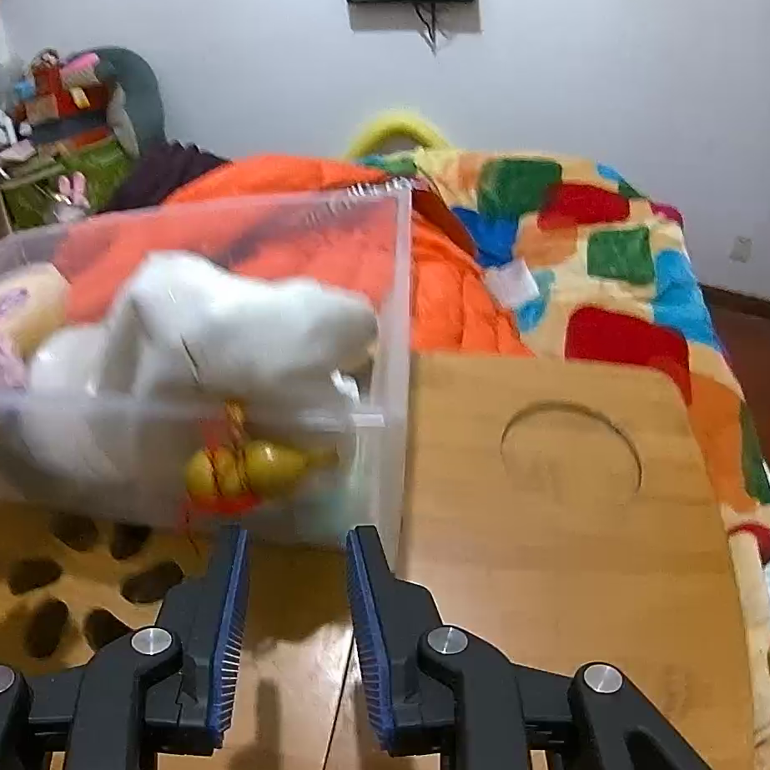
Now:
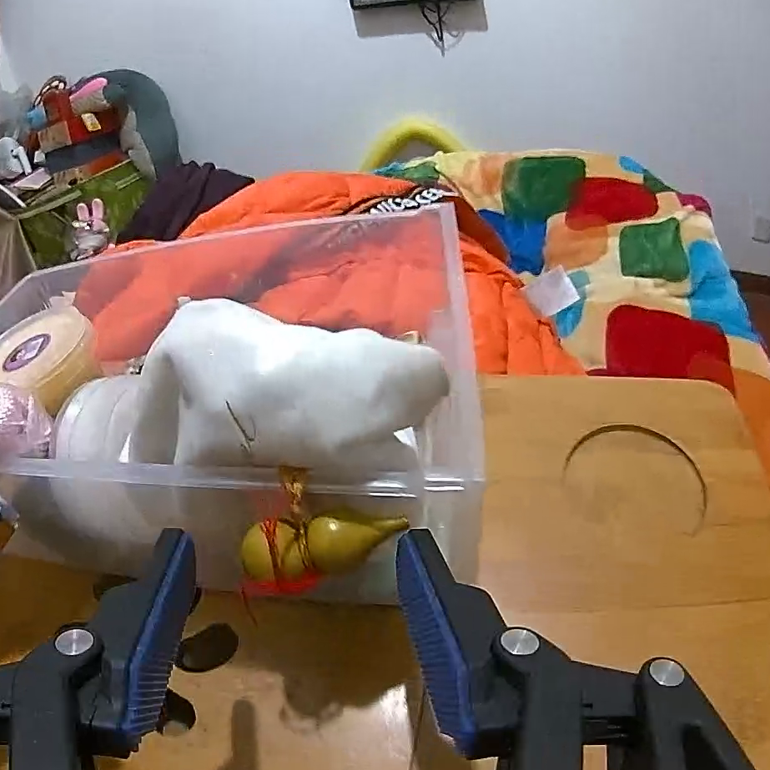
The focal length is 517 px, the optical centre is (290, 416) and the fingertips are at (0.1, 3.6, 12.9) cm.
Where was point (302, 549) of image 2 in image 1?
[241, 473]
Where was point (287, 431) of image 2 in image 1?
[233, 363]
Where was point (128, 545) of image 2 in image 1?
[86, 482]
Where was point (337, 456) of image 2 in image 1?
[275, 387]
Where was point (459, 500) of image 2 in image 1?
[384, 439]
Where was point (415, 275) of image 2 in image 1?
[378, 259]
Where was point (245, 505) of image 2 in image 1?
[193, 435]
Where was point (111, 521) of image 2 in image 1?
[72, 458]
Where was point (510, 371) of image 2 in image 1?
[461, 352]
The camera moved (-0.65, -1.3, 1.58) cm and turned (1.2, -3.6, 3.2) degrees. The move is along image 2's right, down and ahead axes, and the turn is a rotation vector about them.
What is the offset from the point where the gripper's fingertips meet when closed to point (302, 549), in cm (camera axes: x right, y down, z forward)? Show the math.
Same point in image 1: (241, 473)
Lens distortion: small
Corrected for the turn = (241, 473) rotated by (-1.2, 3.6, -3.2) degrees = (277, 485)
Shift in y = 485 - 549 = -64 px
Pixels from centre = 485 - 416 = 69 px
Depth = (focal length * move down - pixels from centre * move ahead) / shift = (517 * (-1.3) - 69 * 1.58) / (-64) = (-672.1 - 109.02) / (-64) = -781.12 / (-64) = 12.2 cm
Right of the camera = (x - centre x) * depth / focal length = (302 - 290) * 12.2 / 517 = 0.3 cm
Down from the camera = (y - centre y) * depth / focal length = (549 - 416) * 12.2 / 517 = 3.1 cm
From the fingertips = (right, down, depth) - fingertips = (0.3, 3.1, 12.2) - (0.1, 3.6, 12.9) = (0.2, -0.5, -0.7) cm
Between the fingers? yes
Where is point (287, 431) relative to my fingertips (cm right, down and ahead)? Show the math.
Same point in image 1: (233, 363)
Lens distortion: small
Corrected for the turn = (233, 363) rotated by (-1.2, 3.6, -3.2) degrees = (263, 376)
Shift in y = 376 - 431 = -55 px
Pixels from centre = 376 - 416 = -40 px
Depth = (focal length * move down - pixels from centre * move ahead) / shift = (517 * (-1.3) - (-40) * 1.58) / (-55) = (-672.1 - (-63.2)) / (-55) = -608.9 / (-55) = 11.1 cm
Right of the camera = (x - centre x) * depth / focal length = (287 - 290) * 11.1 / 517 = -0.1 cm
Down from the camera = (y - centre y) * depth / focal length = (431 - 416) * 11.1 / 517 = 0.3 cm
From the fingertips = (right, down, depth) - fingertips = (-0.1, 0.3, 11.1) - (0.1, 3.6, 12.9) = (-0.2, -3.3, -1.8) cm
Between the fingers? no
